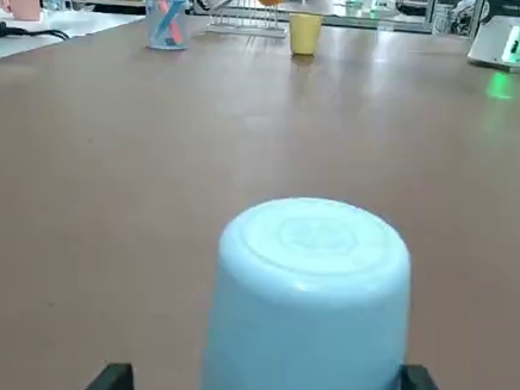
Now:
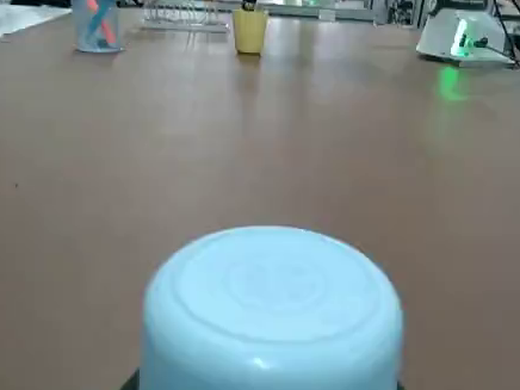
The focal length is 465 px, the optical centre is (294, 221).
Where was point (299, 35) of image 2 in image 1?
[356, 42]
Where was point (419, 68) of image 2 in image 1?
[471, 73]
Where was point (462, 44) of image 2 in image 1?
[513, 50]
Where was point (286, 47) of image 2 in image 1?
[343, 52]
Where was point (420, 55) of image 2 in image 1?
[472, 61]
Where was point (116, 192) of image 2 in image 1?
[171, 154]
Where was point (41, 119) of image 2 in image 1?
[113, 99]
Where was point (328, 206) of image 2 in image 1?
[358, 176]
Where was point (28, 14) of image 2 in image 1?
[107, 19]
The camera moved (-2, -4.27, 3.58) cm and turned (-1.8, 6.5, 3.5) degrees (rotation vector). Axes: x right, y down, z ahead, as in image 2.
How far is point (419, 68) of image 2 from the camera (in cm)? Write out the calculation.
Match in image 1: (471, 73)
Lens distortion: small
Corrected for the turn = (471, 73) rotated by (1.8, -6.5, -3.5) degrees = (405, 53)
Disparity in y = 53 - 68 = -15 px
Pixels from centre = 53 - 221 = -168 px
Depth = (focal length * move down - pixels from centre * move ahead) / disparity = (465 * (-4.27) - (-168) * 3.58) / (-15) = (-1985.55 - (-601.44)) / (-15) = -1384.11 / (-15) = 92.3 cm
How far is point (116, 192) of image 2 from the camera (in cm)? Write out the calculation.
Match in image 1: (171, 154)
Lens distortion: small
Corrected for the turn = (171, 154) rotated by (1.8, -6.5, -3.5) degrees = (107, 146)
Disparity in y = 146 - 192 = -46 px
Pixels from centre = 146 - 221 = -75 px
Depth = (focal length * move down - pixels from centre * move ahead) / disparity = (465 * (-4.27) - (-75) * 3.58) / (-46) = (-1985.55 - (-268.5)) / (-46) = -1717.05 / (-46) = 37.3 cm
